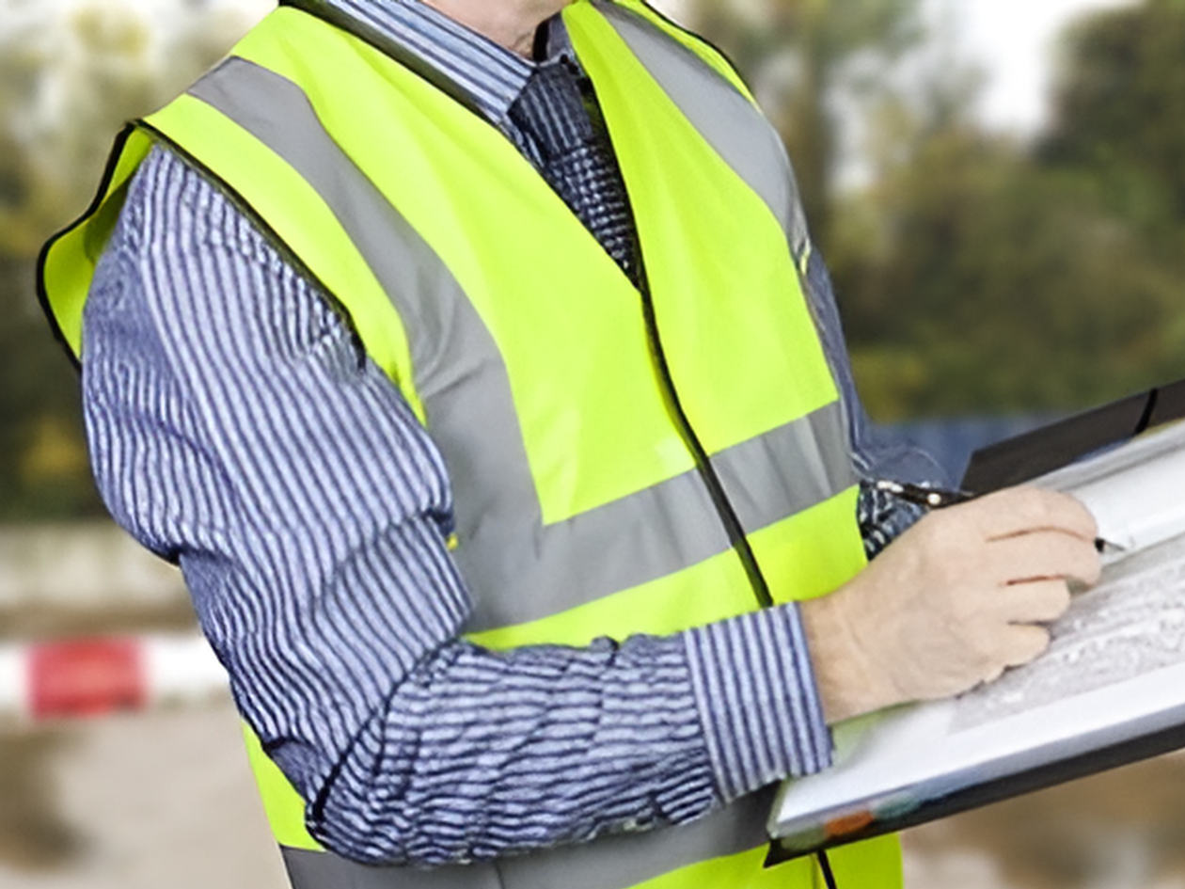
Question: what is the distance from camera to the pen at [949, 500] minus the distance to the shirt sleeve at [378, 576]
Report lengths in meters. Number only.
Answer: 0.29

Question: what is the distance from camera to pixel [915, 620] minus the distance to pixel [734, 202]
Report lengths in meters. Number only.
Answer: -0.25

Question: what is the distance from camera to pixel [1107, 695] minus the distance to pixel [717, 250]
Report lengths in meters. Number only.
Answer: -0.26

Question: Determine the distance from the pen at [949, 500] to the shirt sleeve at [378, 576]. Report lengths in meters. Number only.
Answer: 0.41

